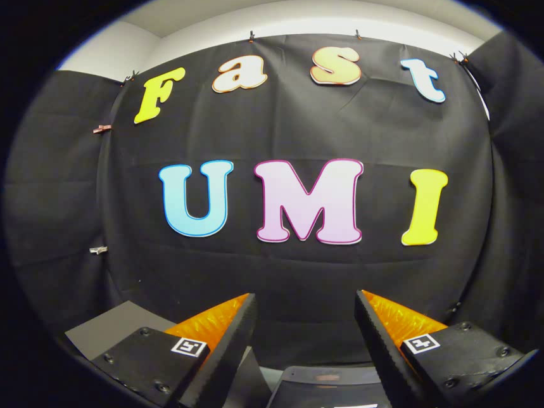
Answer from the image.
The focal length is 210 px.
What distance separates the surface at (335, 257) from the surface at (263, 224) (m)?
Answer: 0.193
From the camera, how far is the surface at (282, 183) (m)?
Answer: 0.453
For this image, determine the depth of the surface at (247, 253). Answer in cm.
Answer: 49.7
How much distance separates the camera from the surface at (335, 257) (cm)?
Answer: 45.5
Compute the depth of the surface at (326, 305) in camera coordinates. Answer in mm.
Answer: 472
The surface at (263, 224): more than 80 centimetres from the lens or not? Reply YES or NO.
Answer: NO.
